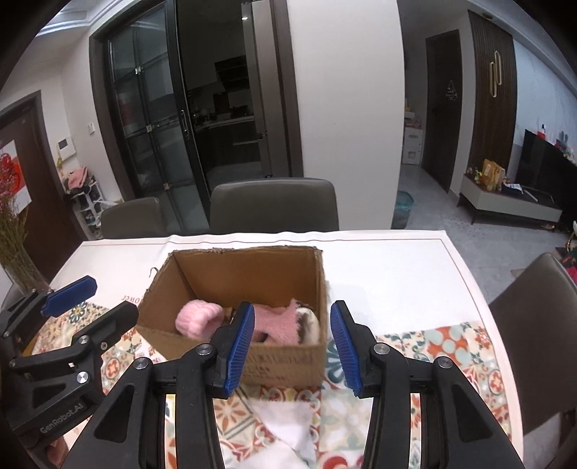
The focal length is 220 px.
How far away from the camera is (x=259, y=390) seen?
0.283m

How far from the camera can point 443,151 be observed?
2169 millimetres

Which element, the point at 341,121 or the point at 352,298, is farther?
the point at 341,121

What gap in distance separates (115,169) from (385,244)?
2.004 metres

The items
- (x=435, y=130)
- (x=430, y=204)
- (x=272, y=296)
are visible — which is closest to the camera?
(x=272, y=296)

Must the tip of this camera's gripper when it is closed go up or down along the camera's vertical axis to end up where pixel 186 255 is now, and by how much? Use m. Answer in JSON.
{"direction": "up", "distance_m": 0.026}

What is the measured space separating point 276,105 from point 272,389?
1376 millimetres

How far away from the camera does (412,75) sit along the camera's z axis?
7.342ft

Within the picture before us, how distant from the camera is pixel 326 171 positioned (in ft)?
4.123

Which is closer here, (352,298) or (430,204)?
(352,298)

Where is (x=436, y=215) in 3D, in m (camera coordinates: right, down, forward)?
(1.425, -0.322, 1.844)

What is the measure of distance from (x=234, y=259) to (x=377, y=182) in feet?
3.905

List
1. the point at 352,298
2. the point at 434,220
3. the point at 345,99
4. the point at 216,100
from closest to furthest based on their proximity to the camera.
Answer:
1. the point at 352,298
2. the point at 345,99
3. the point at 434,220
4. the point at 216,100

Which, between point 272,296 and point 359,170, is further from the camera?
point 359,170

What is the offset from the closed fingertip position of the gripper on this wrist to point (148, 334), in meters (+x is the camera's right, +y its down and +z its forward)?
(-0.171, 0.066, 0.080)

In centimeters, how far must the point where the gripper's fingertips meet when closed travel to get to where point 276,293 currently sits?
23.2

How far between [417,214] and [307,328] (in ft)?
6.721

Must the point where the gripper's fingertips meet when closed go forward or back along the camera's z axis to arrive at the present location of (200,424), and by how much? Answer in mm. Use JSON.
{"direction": "back", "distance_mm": 87}

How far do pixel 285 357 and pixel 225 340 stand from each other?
13.8cm

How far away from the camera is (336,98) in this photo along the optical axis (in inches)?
37.98

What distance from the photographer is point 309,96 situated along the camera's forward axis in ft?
3.208

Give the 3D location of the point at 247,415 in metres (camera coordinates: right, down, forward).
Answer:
(-0.064, 0.242, 0.252)

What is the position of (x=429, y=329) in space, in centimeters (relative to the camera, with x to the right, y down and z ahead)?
(24.6, 14.5, 32.3)

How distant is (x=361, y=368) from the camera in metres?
0.069

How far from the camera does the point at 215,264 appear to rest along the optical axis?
32.5 centimetres

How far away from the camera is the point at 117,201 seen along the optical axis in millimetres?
1518

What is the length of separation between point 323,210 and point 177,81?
1.341 metres
